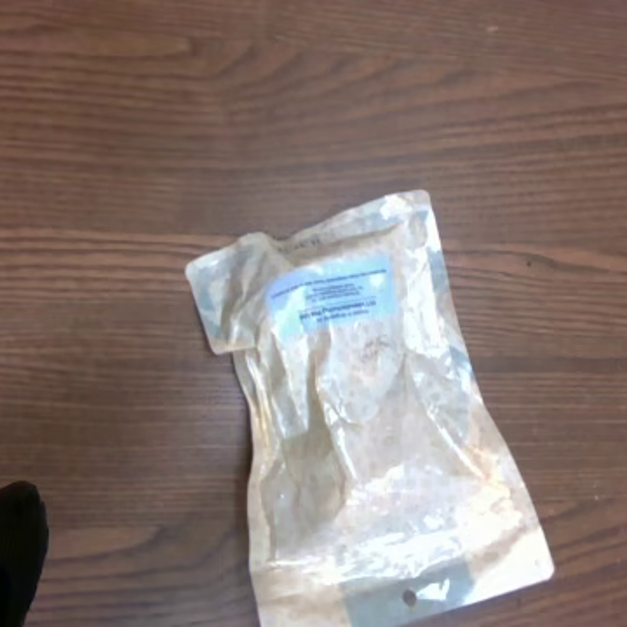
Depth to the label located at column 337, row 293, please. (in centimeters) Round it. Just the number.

31

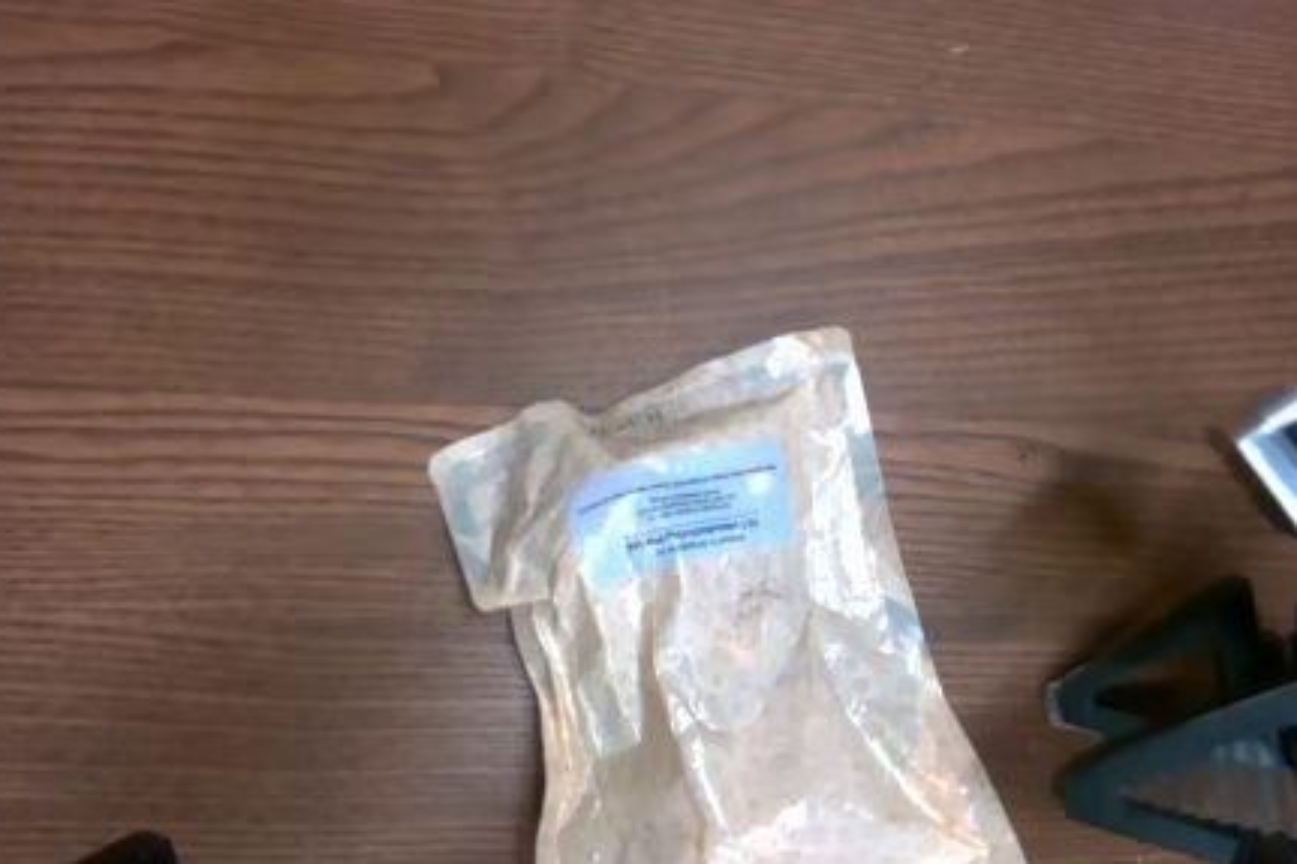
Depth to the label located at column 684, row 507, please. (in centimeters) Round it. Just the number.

31

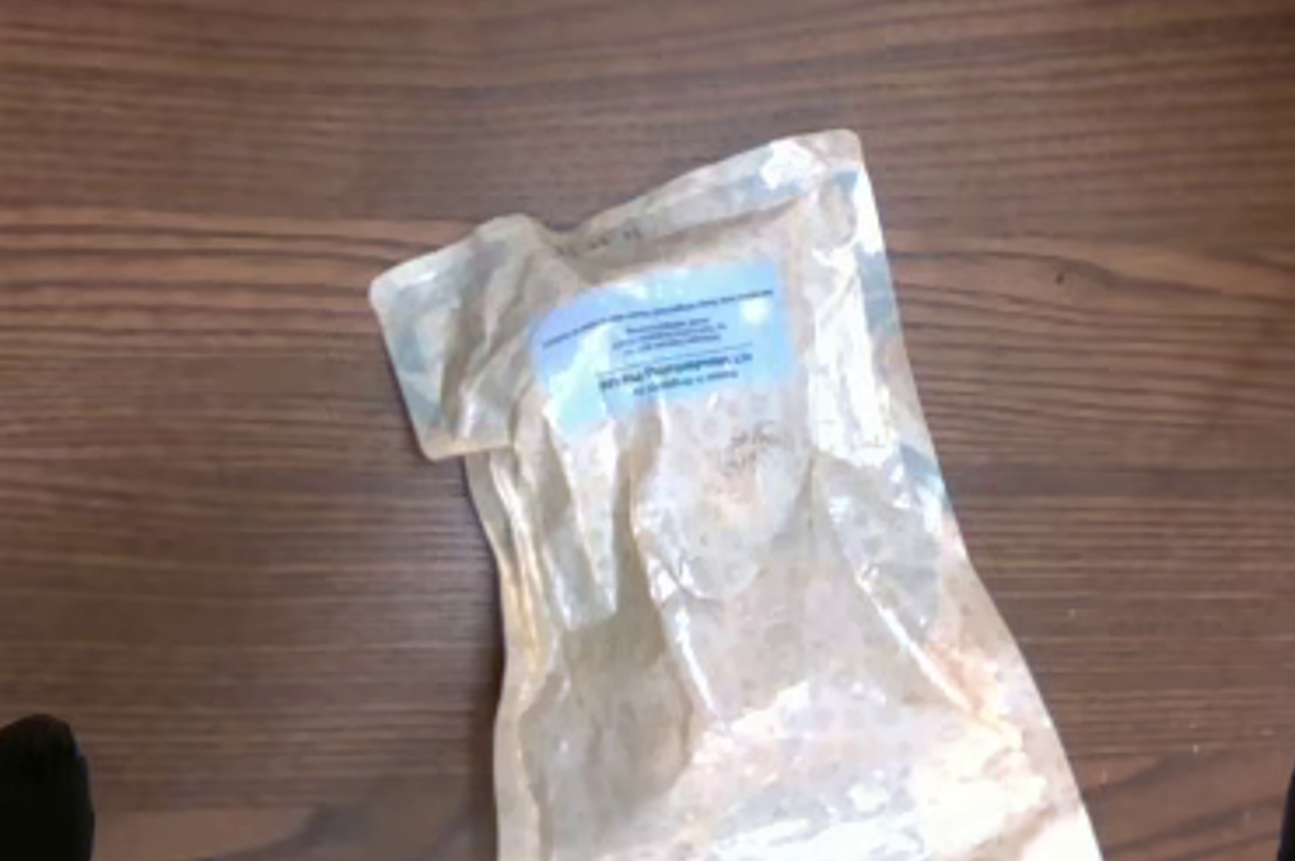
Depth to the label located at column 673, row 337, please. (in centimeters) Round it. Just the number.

31

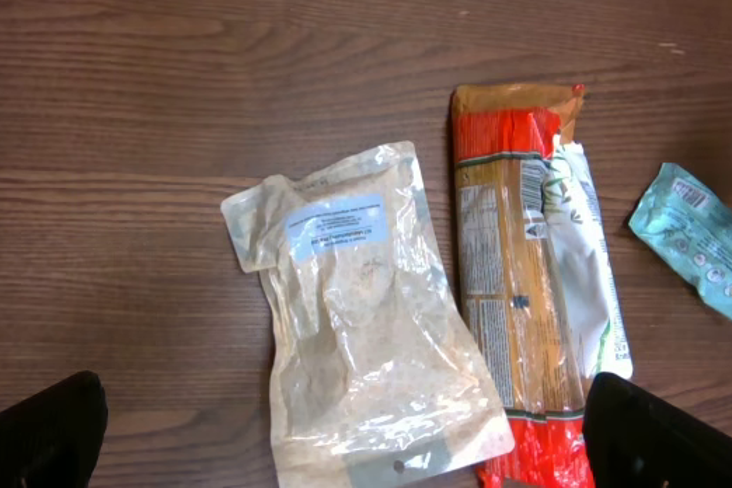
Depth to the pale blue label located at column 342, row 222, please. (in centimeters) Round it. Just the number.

31

